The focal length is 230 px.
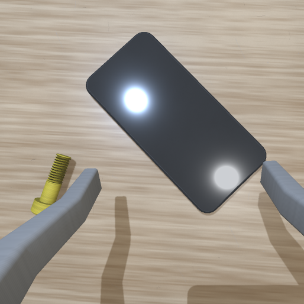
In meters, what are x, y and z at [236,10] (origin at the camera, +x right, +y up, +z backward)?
(0.075, 0.125, -0.198)

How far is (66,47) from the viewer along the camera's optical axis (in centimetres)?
20.9

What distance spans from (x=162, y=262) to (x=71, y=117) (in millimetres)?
142

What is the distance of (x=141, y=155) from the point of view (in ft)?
0.640

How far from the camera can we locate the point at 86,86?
0.197 metres

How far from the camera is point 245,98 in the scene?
0.626ft

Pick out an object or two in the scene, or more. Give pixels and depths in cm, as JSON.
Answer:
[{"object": "phone", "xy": [176, 122], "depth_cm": 18.6}, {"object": "bolt", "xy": [52, 184], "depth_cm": 18.4}]

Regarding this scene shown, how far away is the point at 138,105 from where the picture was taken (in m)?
0.190

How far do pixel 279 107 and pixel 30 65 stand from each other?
0.218 meters

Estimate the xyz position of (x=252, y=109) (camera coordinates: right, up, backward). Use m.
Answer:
(0.085, 0.036, -0.190)

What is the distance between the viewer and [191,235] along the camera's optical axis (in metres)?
0.186

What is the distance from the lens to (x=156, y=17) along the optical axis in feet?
0.669

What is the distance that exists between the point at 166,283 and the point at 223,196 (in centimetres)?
8.3

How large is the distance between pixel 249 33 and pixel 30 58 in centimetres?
19.3

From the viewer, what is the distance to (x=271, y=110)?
0.188 meters
